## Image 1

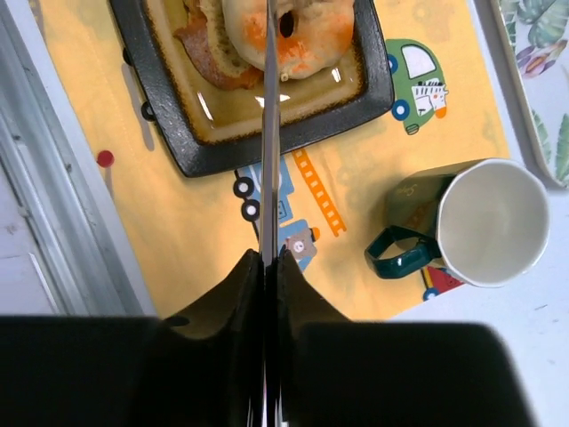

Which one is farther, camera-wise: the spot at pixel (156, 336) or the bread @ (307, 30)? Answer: bread @ (307, 30)
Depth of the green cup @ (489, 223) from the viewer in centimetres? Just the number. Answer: 23.2
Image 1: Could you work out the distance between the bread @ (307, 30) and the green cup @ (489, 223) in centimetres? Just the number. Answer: 19.1
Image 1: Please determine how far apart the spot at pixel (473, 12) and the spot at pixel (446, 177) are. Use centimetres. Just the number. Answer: 20.9
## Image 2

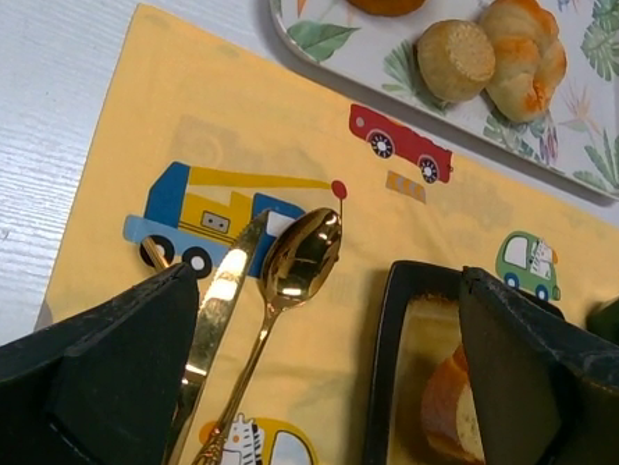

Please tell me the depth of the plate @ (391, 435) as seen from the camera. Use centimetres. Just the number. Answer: 34.7
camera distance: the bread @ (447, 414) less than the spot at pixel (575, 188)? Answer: yes
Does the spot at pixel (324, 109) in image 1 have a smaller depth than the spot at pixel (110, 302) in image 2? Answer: no
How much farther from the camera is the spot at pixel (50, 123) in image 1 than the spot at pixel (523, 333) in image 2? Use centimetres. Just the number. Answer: 18.4
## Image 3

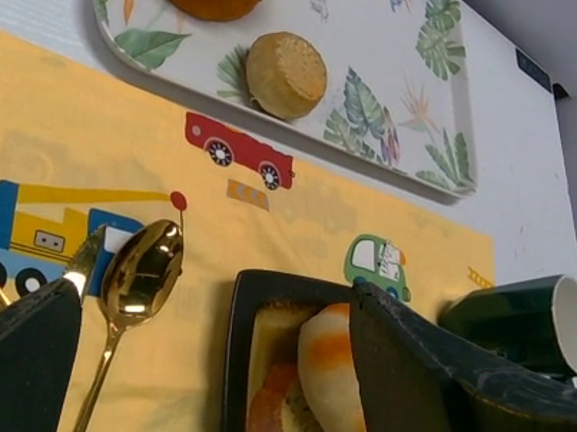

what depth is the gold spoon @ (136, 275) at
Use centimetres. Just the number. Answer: 30.7
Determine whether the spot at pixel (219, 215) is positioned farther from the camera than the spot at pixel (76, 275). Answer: yes
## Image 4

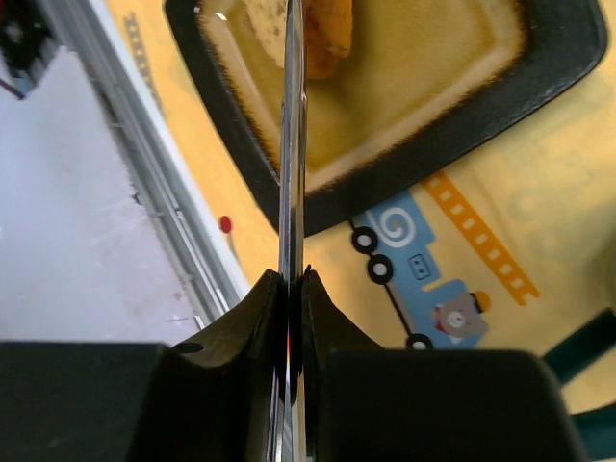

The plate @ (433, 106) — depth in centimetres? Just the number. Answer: 19.7
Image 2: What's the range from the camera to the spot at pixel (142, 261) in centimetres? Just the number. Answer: 30.0
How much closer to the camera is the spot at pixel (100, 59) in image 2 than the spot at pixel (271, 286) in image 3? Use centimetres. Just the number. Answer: 6.8
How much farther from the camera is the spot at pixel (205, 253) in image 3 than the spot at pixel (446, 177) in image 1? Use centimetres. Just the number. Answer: 14.5
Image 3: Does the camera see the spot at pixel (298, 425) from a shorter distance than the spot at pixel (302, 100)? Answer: yes
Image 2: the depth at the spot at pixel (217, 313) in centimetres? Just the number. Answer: 31.5
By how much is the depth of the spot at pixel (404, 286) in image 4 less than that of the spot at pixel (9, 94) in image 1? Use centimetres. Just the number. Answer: 3.6
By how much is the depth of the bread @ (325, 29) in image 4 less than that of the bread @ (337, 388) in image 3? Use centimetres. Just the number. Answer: 12.9
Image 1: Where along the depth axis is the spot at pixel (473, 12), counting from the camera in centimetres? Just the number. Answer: 32.7
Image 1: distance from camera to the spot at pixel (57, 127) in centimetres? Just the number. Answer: 27.9
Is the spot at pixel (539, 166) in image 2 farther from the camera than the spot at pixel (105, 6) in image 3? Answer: yes
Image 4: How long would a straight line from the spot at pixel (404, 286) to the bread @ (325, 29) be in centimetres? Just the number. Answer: 15.5
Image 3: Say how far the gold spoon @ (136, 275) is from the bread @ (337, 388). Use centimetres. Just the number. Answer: 13.3
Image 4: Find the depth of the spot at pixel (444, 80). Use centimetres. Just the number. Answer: 19.6
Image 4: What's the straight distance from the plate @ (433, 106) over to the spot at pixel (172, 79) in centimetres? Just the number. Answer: 20.7
